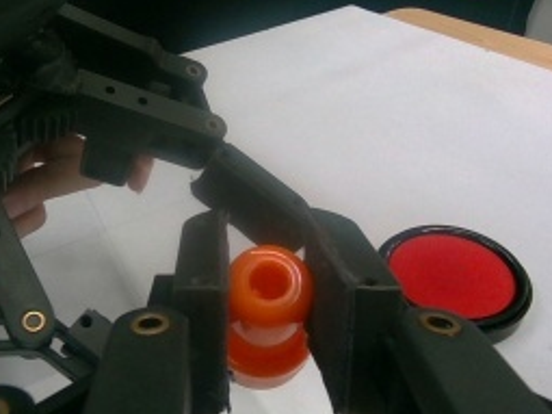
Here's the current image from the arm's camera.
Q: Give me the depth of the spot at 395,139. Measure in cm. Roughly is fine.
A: About 35 cm from the camera.
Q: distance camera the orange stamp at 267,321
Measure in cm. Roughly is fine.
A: It's roughly 9 cm from the lens.
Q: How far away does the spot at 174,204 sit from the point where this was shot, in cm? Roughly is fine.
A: I'd estimate 30 cm.
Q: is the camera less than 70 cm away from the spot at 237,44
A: Yep.
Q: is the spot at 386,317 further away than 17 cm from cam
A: Nope.
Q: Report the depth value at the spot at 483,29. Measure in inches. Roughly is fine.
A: The depth is 22 in.
